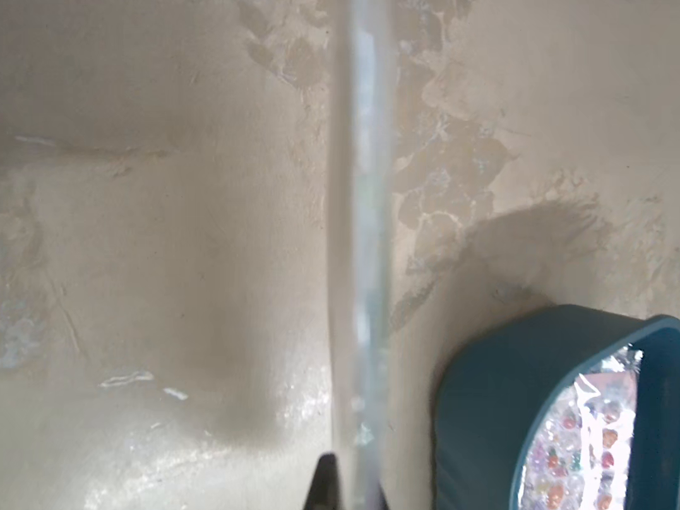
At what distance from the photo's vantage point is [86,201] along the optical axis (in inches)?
5.72

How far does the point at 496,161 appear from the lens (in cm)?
23.4

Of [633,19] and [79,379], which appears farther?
[633,19]

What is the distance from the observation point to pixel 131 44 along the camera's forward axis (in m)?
0.14

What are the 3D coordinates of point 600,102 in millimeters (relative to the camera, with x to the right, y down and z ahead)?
(170, -94, 269)

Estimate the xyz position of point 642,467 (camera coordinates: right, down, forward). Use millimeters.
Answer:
(205, 134, 291)

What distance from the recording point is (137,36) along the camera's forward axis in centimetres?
14.3

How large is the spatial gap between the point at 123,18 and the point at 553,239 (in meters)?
0.26

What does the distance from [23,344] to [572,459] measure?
0.28 m

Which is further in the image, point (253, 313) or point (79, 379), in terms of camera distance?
point (253, 313)

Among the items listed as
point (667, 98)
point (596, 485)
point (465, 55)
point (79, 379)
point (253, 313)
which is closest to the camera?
point (79, 379)

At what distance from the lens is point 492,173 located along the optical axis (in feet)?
0.77

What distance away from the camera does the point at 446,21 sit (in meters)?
0.20

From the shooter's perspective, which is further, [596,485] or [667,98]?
[667,98]

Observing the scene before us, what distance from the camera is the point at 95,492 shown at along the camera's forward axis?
6.54 inches

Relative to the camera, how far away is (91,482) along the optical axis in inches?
6.49

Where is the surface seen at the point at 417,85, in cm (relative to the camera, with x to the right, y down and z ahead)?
(3.7, -7.7, 20.0)

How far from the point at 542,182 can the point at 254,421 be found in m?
0.21

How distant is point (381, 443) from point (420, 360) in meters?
0.05

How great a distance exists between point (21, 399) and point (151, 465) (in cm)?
5.3

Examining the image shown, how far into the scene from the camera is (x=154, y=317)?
0.16 metres

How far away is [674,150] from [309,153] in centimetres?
31.5

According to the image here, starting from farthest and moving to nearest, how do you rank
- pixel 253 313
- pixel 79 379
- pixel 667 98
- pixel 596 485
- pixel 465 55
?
1. pixel 667 98
2. pixel 596 485
3. pixel 465 55
4. pixel 253 313
5. pixel 79 379
